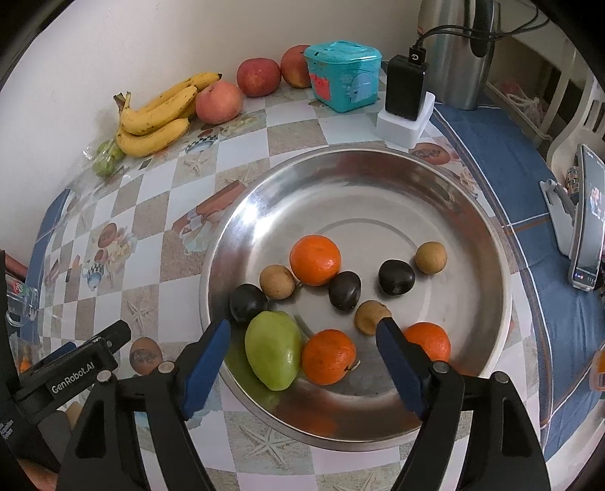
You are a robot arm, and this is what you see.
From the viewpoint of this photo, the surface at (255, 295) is 16.0cm away.
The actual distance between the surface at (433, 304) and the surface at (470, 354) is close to 5.0cm.
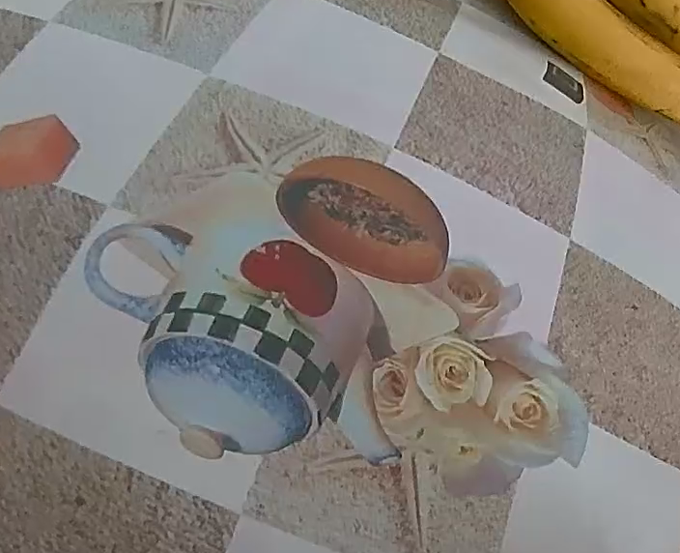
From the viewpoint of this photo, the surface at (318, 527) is 12.8cm away.
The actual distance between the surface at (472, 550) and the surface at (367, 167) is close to 11.6cm.
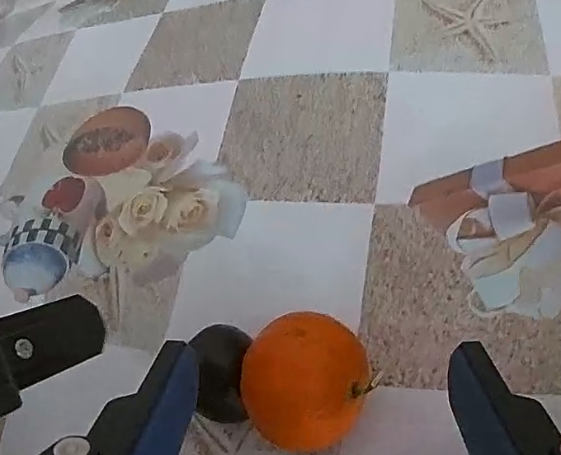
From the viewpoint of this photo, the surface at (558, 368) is 12.5cm away.
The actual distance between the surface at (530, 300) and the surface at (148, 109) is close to 18.3cm.
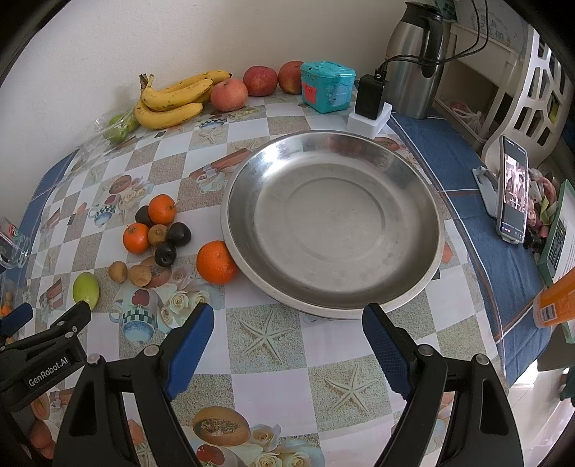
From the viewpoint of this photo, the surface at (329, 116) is 33.3cm away.
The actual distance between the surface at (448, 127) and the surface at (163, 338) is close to 62.7cm.
